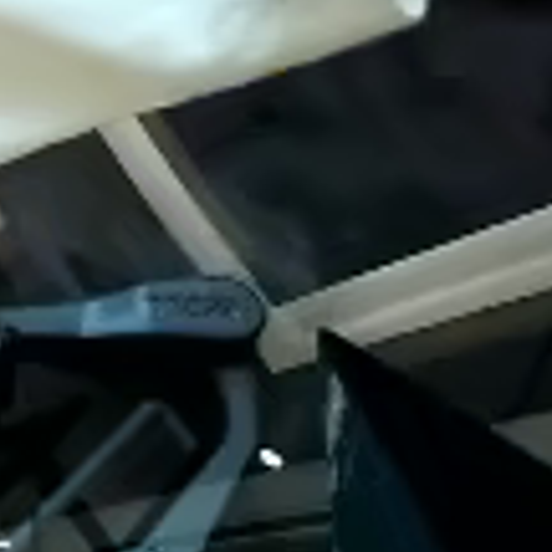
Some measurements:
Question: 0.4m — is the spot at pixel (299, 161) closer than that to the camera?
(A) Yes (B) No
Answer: A

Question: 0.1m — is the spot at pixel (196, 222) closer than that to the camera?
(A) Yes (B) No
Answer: B

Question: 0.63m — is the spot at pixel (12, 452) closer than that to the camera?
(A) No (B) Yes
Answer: B

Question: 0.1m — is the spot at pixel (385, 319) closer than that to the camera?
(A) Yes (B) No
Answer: B

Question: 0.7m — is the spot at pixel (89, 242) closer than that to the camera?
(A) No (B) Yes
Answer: B

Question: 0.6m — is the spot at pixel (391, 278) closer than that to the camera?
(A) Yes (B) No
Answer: A

